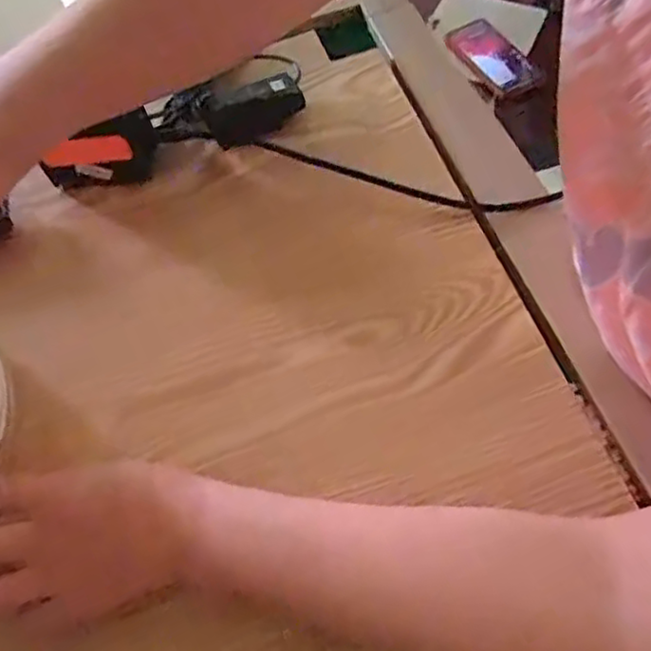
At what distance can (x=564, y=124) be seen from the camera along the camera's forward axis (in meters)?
0.35

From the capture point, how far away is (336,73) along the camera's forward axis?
1.819 feet

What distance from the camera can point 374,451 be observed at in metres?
0.39

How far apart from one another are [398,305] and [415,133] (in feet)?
0.51

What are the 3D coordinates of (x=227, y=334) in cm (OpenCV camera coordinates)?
(-6.3, 0.6, 43.7)

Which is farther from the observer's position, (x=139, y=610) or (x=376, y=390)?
(x=376, y=390)

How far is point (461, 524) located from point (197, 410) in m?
0.17

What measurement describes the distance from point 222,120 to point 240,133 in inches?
0.65

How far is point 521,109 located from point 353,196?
647 mm

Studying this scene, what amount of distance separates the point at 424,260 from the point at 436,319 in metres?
0.04

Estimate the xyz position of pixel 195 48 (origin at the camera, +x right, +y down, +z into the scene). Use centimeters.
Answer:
(-6.8, -14.6, 35.8)

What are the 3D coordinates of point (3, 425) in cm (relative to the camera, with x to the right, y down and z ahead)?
(-19.0, 5.9, 40.0)

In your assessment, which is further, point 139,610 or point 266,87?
point 266,87

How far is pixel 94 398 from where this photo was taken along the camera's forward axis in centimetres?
41.4

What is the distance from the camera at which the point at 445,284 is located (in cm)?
44.4

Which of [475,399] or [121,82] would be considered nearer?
[121,82]

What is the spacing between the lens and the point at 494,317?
1.410ft

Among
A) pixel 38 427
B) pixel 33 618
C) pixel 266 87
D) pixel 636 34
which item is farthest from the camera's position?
pixel 266 87

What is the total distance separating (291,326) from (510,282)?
0.474 feet

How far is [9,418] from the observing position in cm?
40.2

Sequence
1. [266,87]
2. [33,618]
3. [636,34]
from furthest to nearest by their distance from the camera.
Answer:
[266,87] > [33,618] > [636,34]

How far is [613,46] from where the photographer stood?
0.993 feet

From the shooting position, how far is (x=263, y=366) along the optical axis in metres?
0.42
